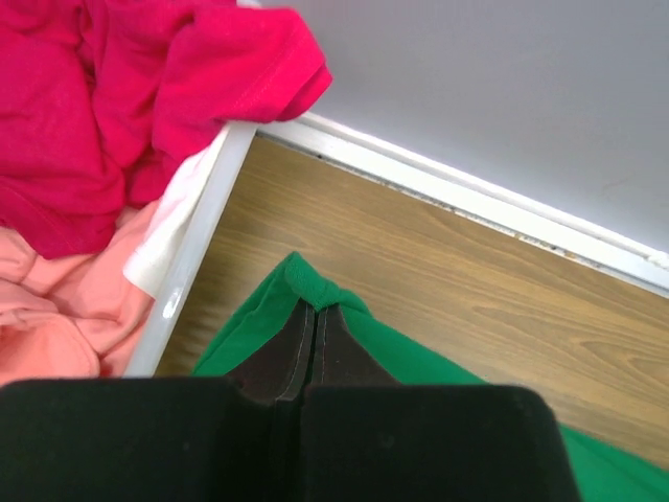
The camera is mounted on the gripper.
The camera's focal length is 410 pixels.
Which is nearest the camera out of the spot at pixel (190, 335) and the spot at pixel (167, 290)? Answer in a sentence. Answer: Looking at the spot at pixel (190, 335) and the spot at pixel (167, 290), what sits nearer the lens is the spot at pixel (167, 290).
